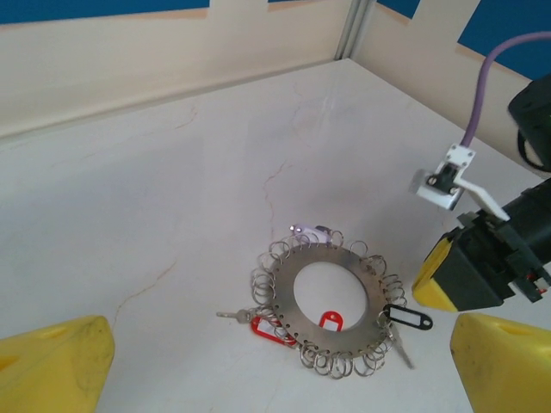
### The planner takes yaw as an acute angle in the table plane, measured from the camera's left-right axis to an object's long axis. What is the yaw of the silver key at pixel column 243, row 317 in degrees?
3

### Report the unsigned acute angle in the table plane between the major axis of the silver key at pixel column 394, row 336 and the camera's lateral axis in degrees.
77

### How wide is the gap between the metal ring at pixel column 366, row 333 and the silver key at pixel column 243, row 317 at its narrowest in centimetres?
2.3

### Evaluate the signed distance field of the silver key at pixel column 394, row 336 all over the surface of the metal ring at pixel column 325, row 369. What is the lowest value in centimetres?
7.2

